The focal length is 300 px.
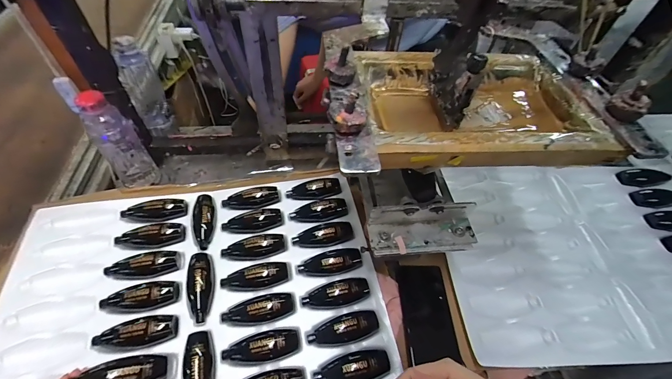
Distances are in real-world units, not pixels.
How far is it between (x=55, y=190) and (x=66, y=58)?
1.058 ft

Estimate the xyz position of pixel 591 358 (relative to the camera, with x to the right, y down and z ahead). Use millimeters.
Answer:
(370, 244, 442)

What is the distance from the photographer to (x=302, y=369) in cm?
41.6

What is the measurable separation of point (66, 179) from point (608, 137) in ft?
2.966

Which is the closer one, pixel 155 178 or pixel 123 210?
pixel 123 210

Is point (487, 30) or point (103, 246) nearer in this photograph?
point (487, 30)

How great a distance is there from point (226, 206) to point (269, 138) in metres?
0.152

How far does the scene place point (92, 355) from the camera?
40.0cm

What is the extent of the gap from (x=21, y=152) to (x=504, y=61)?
100.0cm

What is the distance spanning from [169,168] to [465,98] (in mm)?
597

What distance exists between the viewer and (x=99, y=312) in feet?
1.430

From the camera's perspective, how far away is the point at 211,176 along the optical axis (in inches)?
25.28

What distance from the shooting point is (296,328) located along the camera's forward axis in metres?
0.441

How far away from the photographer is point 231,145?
613mm

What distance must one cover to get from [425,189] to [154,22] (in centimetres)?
121.4

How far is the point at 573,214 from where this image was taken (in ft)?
1.963

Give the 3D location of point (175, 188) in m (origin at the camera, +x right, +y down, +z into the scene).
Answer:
(-0.313, -0.002, 0.593)

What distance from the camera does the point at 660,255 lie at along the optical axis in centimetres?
56.5

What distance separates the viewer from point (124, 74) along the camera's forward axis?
1.711 ft

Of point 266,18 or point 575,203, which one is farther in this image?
point 575,203

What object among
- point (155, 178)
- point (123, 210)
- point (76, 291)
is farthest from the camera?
point (155, 178)

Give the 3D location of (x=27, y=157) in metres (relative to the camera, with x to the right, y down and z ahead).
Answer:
(-0.710, -0.073, 0.701)

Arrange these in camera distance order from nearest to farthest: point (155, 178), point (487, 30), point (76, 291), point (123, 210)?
point (487, 30) < point (76, 291) < point (123, 210) < point (155, 178)
